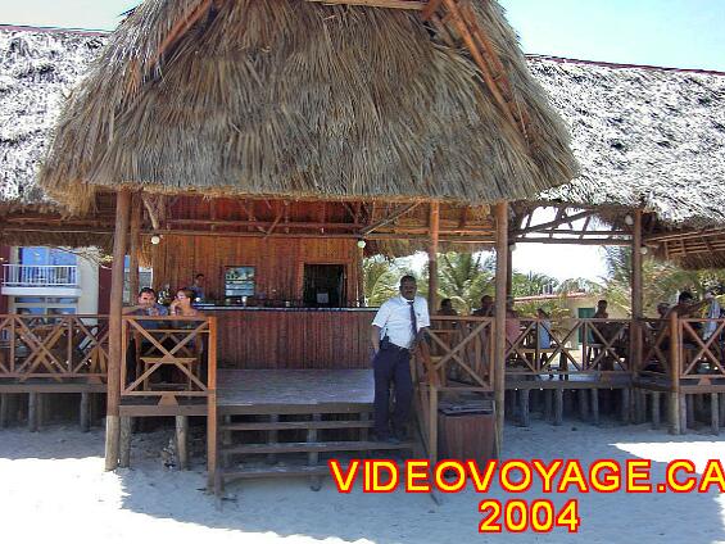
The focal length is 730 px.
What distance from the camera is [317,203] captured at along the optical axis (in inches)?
477

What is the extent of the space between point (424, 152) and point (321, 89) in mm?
1195

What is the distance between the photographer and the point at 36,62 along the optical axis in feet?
37.7

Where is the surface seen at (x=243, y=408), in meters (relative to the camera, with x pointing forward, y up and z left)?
(7.38, -1.38, 1.21)

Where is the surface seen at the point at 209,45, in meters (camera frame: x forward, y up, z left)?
(7.19, 2.24, 1.51)

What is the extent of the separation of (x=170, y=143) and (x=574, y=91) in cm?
797

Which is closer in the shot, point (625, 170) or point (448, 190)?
point (448, 190)

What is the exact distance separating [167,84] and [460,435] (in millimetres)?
4500

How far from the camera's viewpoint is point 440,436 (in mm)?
7279

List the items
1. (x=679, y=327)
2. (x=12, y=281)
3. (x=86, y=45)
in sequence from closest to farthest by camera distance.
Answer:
(x=679, y=327), (x=86, y=45), (x=12, y=281)

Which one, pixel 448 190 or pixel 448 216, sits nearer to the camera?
pixel 448 190

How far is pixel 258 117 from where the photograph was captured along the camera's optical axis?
7083 mm

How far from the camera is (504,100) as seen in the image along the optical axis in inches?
301

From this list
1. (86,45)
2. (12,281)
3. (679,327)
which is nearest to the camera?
(679,327)

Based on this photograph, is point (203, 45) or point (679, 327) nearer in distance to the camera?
point (203, 45)

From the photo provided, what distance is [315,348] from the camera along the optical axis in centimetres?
1147

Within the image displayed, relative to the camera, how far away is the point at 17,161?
9519mm

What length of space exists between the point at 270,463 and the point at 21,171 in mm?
5192

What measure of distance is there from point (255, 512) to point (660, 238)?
8609 millimetres

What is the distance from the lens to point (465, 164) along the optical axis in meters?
7.37

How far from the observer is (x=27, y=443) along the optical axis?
28.4 ft

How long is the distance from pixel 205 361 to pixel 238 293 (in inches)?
82.7

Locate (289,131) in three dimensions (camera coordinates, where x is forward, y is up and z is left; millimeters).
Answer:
(7089, 1365, 711)
